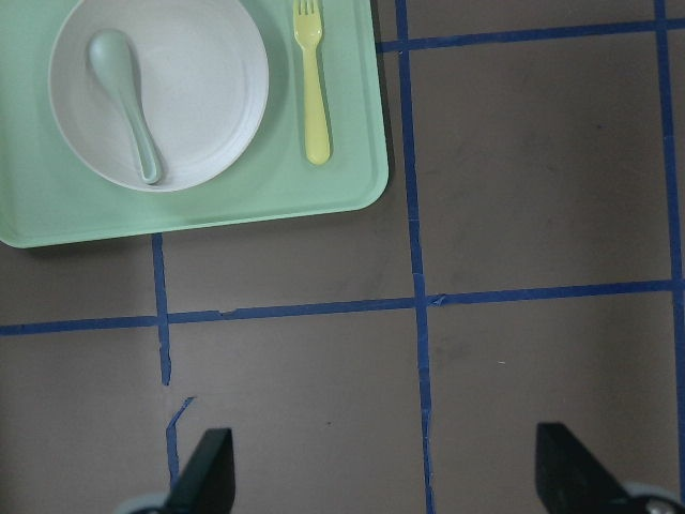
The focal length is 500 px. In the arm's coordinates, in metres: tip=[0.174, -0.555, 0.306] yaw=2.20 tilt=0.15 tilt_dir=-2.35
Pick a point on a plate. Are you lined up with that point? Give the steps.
Plate: at (198, 48)
Where the gripper would land: (369, 333)
Gap right in the picture ~ -0.151 m
Gap up in the picture ~ 0.268 m
Picture right, in the arm's axes = (cos(yaw), sin(yaw)) = (cos(2.20), sin(2.20)) = (-0.589, 0.808)
Picture up, in the arm's axes = (-sin(yaw), cos(yaw)) = (-0.808, -0.589)
Move = gap right * picture right + gap up * picture up = -0.151 * (-0.589, 0.808) + 0.268 * (-0.808, -0.589) = (-0.128, -0.280) m
Goal = tip + move = (0.174, -0.555) + (-0.128, -0.280) = (0.046, -0.835) m
Distance to move = sqrt((-0.128)**2 + (-0.280)**2) = 0.308 m
Lined up (within 0.02 m)? 0.308 >= 0.02, so no
